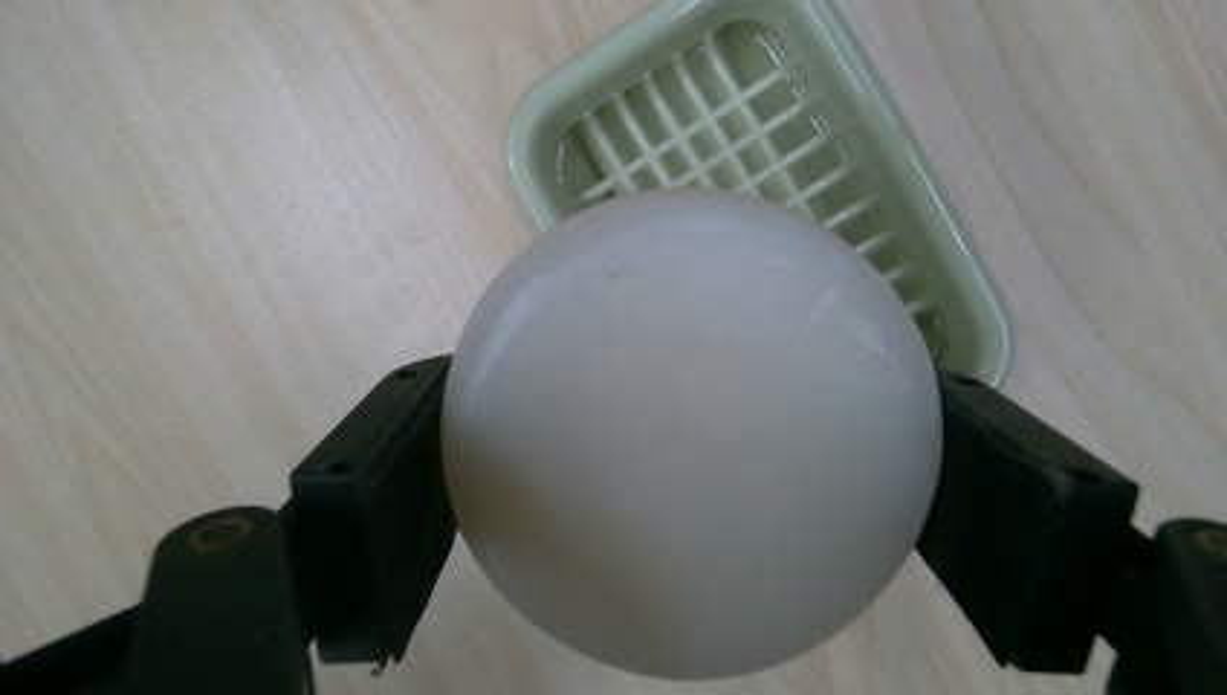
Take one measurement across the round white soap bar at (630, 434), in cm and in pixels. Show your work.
True span ≈ 6.2 cm
Edge pixels: (444, 434), (939, 434)
Span in pixels = 939 − 444 = 495 px
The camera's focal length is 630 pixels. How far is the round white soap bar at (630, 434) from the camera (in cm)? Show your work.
Distance from the camera = focal length × true span / span in pixels = 630 × 6.2 / 495 = 7.9 cm
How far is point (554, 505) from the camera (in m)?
0.077
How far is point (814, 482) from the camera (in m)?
0.074
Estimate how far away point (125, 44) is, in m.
0.183
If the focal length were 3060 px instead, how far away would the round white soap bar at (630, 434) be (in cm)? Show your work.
Distance from the camera = focal length × true span / span in pixels = 3060 × 6.2 / 495 = 38.3 cm
